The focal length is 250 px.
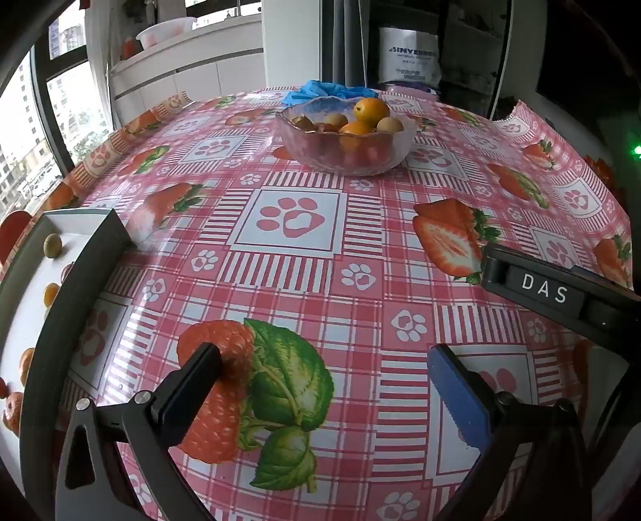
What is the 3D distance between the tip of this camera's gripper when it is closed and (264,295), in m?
0.040

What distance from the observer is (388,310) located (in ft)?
0.424

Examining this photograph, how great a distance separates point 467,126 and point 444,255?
14.21 inches

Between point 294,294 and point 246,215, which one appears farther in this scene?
point 246,215

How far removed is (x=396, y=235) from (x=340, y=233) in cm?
3.9

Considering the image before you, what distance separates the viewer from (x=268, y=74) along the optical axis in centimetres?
87.9

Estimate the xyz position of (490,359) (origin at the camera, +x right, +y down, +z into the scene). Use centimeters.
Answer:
(9.3, 4.7, 10.9)

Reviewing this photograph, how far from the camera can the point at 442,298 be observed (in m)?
0.133

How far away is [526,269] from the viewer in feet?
0.269

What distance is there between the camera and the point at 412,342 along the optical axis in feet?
0.388

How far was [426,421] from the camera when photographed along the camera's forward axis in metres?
0.094

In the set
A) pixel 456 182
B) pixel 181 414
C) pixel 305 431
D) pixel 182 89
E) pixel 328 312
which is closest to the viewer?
pixel 181 414

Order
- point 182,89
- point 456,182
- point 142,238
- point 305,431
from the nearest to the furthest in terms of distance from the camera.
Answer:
point 305,431, point 142,238, point 456,182, point 182,89

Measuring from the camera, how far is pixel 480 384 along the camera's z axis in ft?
0.226

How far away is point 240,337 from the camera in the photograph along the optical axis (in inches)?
4.72

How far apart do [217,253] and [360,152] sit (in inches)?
5.26

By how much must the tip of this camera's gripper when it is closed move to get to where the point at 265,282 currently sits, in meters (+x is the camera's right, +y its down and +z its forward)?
(-0.033, -0.030, 0.009)

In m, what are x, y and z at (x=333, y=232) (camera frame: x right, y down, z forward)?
(0.007, -0.028, 0.164)

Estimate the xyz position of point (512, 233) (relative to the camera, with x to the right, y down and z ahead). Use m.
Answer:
(0.166, -0.036, 0.168)

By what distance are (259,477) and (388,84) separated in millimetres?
1362

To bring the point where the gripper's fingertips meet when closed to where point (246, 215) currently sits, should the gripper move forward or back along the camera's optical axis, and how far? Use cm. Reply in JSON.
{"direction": "forward", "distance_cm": 4.5}

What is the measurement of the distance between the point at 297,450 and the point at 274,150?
26.1 cm

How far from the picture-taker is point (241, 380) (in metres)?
0.107

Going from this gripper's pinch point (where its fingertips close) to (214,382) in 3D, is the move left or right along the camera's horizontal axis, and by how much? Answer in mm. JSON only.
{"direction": "left", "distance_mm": 53}

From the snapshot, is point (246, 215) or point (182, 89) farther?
point (182, 89)

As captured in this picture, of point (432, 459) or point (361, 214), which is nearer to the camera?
point (432, 459)

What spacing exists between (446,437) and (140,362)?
0.546 feet
